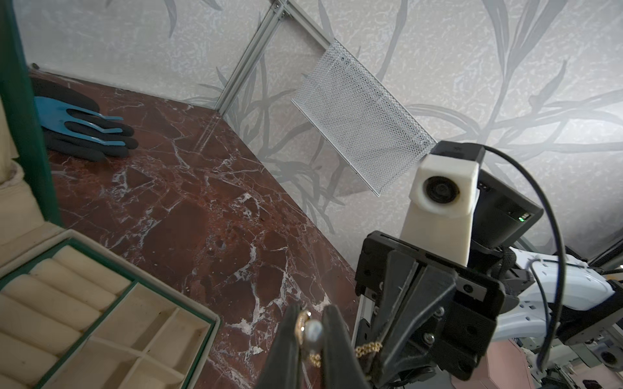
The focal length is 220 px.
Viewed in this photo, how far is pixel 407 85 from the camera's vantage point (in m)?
0.613

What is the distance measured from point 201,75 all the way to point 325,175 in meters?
0.477

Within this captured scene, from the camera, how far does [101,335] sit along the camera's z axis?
18.0cm

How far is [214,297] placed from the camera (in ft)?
1.046

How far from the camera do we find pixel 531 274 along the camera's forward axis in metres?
0.263

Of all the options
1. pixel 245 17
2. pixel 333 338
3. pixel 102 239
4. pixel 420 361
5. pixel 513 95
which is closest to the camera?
pixel 333 338

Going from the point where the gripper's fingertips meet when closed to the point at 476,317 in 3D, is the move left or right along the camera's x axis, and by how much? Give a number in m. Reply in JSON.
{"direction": "right", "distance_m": 0.117}

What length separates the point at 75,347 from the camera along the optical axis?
0.530 feet

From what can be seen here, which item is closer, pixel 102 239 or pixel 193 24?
pixel 102 239

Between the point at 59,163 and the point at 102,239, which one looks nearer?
the point at 102,239

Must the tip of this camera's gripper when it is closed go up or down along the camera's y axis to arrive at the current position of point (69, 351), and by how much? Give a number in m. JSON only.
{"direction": "down", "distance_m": 0.058}

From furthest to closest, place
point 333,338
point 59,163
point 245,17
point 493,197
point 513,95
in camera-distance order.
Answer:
point 245,17 → point 513,95 → point 59,163 → point 493,197 → point 333,338

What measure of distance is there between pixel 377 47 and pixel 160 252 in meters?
0.691

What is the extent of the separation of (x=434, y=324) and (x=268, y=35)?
0.811 m

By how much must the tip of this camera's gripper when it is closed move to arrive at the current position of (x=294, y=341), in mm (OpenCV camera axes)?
(-6, -4, -23)

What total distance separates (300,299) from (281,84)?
0.615 metres

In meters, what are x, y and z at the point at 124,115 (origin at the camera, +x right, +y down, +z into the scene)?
(-0.370, -0.144, 0.433)

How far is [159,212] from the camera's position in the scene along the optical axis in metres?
0.348

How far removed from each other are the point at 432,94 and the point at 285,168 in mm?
488

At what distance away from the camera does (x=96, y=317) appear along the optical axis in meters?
0.181

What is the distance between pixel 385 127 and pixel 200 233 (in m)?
0.521

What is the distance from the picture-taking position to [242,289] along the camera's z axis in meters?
0.357

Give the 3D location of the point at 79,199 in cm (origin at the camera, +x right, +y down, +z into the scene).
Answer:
(-29.8, 0.8, 28.1)

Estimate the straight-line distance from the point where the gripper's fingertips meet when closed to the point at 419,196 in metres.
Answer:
0.107

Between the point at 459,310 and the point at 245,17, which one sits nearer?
the point at 459,310

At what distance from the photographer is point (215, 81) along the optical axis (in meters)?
0.717

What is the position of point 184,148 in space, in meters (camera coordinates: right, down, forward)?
(-0.285, -0.096, 0.493)
